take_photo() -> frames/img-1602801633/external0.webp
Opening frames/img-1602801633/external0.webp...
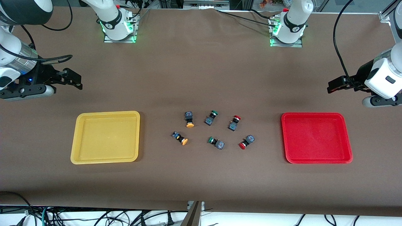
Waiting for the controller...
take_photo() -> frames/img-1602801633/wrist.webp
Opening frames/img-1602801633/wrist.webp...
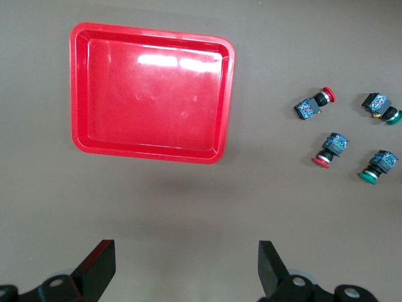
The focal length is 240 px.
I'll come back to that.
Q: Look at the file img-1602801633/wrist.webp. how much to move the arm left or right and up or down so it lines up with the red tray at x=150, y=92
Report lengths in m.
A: left 0.103 and up 0.163
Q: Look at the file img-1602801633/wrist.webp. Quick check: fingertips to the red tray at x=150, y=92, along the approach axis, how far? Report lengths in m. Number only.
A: 0.381
